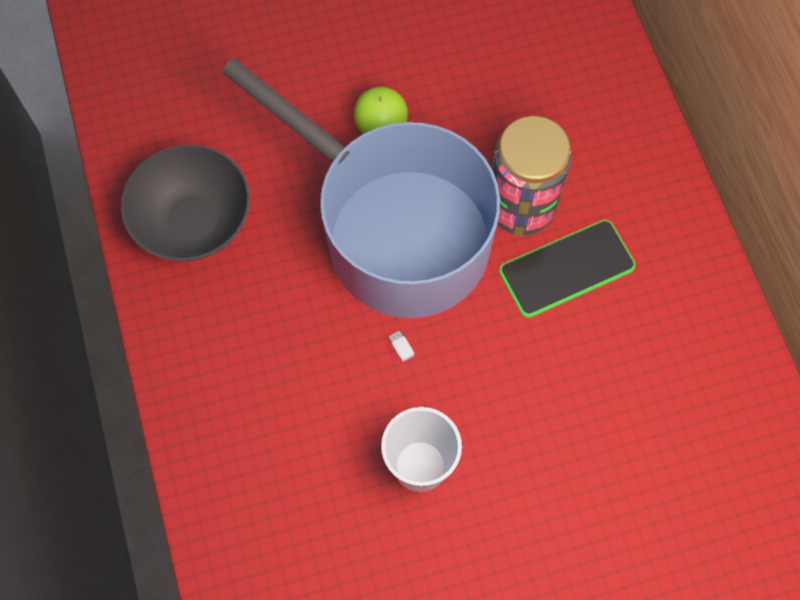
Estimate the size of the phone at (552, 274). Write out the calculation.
True size ~ 15.1 cm
Endpoints: (510, 293), (622, 243)
Apparent size = sqrt((622 - 510)**2 + (293 - 243)**2) = 123 px
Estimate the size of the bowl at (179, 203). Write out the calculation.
True size ~ 15.1 cm
Endpoints: (121, 203), (249, 203)
Apparent size = 249 - 121 = 128 px
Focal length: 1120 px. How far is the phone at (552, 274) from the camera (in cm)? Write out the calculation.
Distance from the camera = focal length * true size / apparent size = 1120 * 15.1 / 123 = 137.5 cm
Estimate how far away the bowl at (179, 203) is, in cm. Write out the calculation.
Distance from the camera = focal length * true size / apparent size = 1120 * 15.1 / 128 = 132.1 cm
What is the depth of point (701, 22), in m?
1.454
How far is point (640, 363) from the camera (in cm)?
130.1
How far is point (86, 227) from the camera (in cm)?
233.5
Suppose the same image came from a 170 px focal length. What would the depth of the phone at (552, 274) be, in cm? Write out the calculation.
Distance from the camera = focal length * true size / apparent size = 170 * 15.1 / 123 = 20.9 cm
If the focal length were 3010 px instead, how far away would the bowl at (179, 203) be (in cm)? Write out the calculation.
Distance from the camera = focal length * true size / apparent size = 3010 * 15.1 / 128 = 355.1 cm
